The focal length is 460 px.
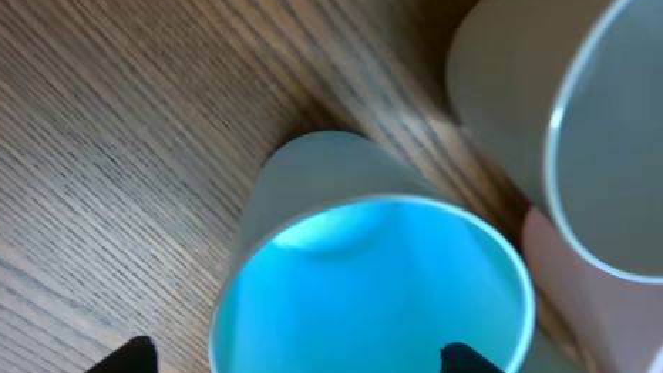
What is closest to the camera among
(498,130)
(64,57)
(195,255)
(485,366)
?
(485,366)

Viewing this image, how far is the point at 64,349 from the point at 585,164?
219 mm

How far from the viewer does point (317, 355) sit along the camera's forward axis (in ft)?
0.473

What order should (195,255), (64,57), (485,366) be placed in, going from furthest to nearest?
(195,255) → (64,57) → (485,366)

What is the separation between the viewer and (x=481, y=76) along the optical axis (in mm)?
130

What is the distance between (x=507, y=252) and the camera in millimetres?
105

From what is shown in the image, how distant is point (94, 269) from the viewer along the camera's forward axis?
183 mm

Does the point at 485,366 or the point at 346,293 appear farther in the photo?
the point at 346,293

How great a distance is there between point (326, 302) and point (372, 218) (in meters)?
0.040

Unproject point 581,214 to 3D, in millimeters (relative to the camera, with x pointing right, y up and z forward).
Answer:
(66, -7, 127)

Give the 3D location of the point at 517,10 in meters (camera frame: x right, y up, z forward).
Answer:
(0.047, 0.044, 0.120)

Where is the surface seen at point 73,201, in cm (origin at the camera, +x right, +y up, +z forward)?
(-9.9, -0.6, 17.0)

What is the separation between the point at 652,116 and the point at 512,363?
3.63 inches

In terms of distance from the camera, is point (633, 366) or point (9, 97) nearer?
point (633, 366)

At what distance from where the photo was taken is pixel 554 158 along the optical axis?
0.309 ft

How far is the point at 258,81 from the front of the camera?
163 mm

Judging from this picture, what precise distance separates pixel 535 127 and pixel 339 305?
95mm

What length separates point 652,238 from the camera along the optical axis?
0.396ft

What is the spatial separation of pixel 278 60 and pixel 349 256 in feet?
0.265

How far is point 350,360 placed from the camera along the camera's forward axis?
14.3 centimetres

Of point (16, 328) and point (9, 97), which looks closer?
point (9, 97)

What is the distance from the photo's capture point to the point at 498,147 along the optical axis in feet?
0.408
